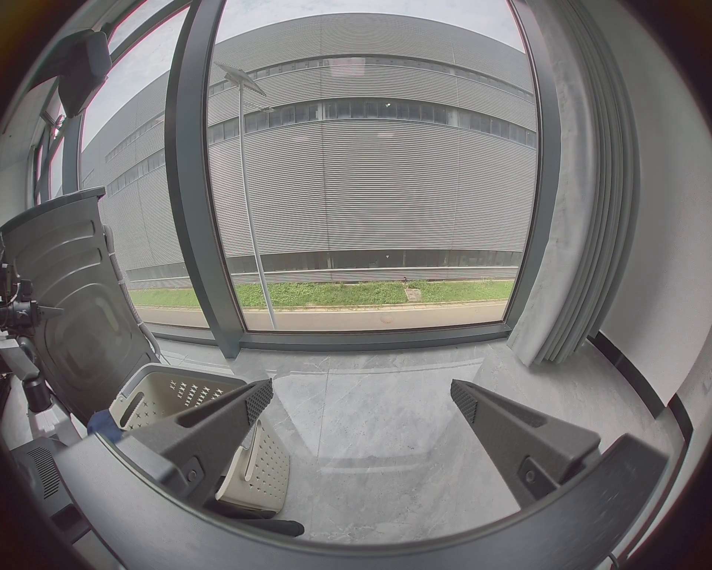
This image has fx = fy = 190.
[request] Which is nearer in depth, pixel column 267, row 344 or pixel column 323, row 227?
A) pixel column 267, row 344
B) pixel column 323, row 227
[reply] B) pixel column 323, row 227
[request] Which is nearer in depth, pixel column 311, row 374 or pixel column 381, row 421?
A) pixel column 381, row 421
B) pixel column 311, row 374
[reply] A) pixel column 381, row 421
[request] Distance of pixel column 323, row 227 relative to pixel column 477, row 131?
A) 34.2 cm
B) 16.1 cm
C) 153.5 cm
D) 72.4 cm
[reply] D) 72.4 cm
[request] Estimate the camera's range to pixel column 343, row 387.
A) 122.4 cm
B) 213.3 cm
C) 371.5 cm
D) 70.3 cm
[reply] D) 70.3 cm
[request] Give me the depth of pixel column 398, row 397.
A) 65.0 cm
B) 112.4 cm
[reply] A) 65.0 cm
